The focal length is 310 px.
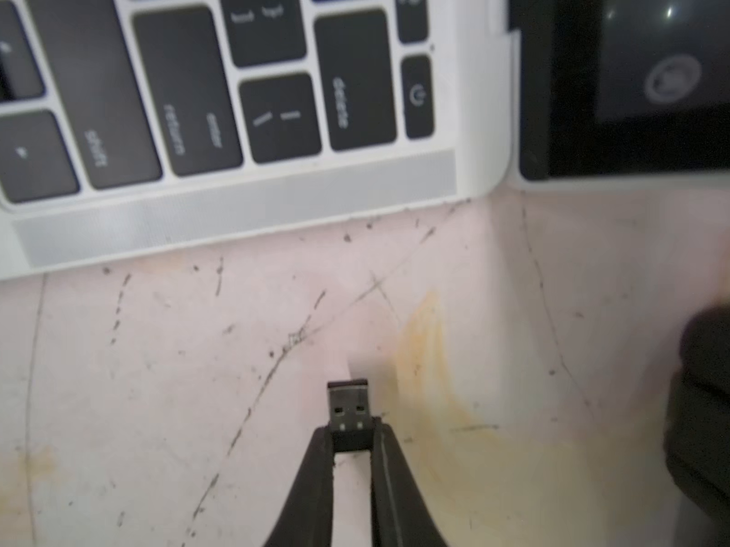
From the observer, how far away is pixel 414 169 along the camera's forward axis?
0.077m

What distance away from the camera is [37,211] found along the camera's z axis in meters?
0.067

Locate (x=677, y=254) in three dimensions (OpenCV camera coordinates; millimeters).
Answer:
(104, -6, 108)

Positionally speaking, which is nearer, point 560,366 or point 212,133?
point 212,133

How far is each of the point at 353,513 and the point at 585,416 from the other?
9.5 cm

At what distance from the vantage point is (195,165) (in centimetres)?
6.9

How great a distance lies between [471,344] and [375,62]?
0.083 meters

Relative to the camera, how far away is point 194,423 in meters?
0.098

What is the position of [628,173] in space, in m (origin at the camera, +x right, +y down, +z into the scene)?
(0.053, -0.019, 0.064)

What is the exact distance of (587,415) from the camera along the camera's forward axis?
0.123 meters

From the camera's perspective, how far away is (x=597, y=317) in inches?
4.33

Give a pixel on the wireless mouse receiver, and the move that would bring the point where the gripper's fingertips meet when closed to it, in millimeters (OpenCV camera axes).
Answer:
(349, 412), offset (0, -10, -3)

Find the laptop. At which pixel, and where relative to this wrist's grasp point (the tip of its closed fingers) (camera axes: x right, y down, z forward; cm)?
(247, 208), offset (-2.5, -6.4, -2.2)

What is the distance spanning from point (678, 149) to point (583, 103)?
1.8 cm

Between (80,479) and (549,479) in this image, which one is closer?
(80,479)

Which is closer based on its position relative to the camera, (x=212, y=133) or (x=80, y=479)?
(x=212, y=133)

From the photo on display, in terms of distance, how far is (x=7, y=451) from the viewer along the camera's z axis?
0.298ft

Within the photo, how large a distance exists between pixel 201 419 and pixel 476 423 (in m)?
0.096

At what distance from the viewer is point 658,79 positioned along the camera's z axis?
0.057 metres
